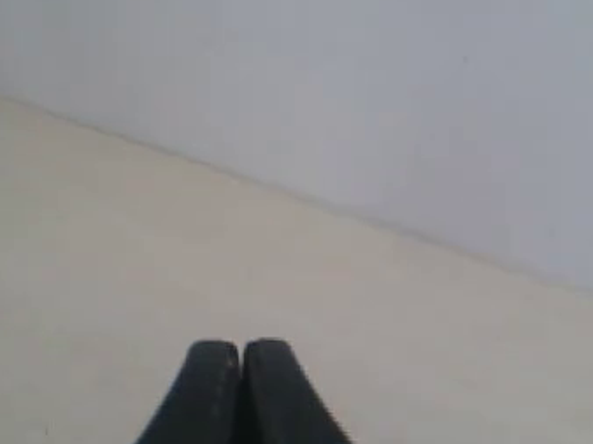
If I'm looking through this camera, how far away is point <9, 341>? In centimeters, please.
Approx. 60.4 cm.
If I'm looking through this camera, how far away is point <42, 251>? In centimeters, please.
Approx. 69.8 cm.
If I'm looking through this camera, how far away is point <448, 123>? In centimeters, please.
Approx. 72.0 cm.
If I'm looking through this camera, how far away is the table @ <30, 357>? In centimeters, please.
Approx. 59.3 cm.
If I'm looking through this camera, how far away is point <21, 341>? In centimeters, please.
Approx. 60.5 cm.
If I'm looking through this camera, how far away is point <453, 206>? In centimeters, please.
Approx. 75.6 cm.
